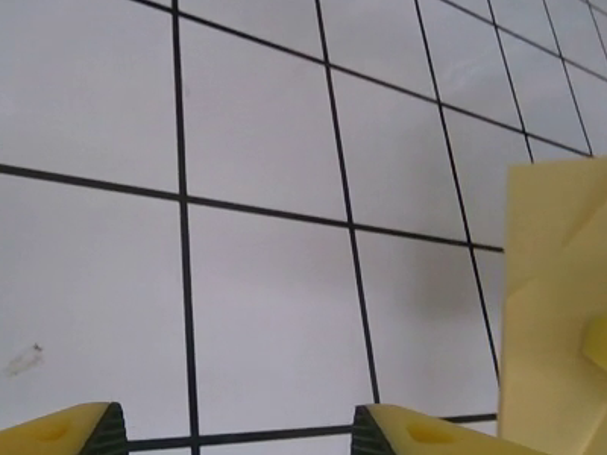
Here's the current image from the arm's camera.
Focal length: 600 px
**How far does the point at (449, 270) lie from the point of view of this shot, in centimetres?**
36.2 cm.

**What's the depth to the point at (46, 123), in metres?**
0.227 m.

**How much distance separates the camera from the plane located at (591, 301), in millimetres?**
246 mm.

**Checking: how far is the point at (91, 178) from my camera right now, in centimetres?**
23.3 cm.

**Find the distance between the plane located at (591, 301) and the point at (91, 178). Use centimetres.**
20.1 cm.

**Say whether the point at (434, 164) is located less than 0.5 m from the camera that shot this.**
Yes.

